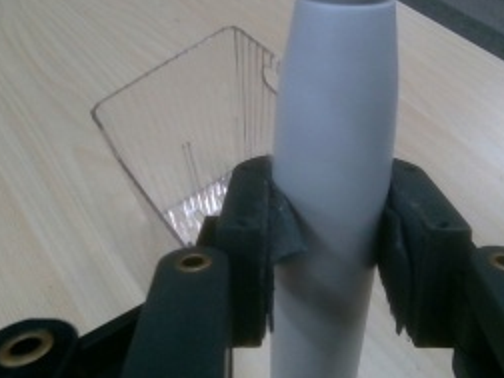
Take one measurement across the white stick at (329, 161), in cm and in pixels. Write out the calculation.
Real size ≈ 2.2 cm
Opposite edges: (275, 156), (389, 167)
Size in the image = √((389 − 275)² + (167 − 156)²) = 115 px
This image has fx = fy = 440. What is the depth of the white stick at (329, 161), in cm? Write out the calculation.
Distance from the camera = focal length × real size ÷ size in the image = 440 × 2.2 ÷ 115 = 8.4 cm
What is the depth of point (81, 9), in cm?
44.6
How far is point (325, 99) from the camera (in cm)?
7.6
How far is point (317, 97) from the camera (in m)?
0.08
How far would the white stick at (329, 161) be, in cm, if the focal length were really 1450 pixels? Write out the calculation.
Distance from the camera = focal length × real size ÷ size in the image = 1450 × 2.2 ÷ 115 = 27.7 cm
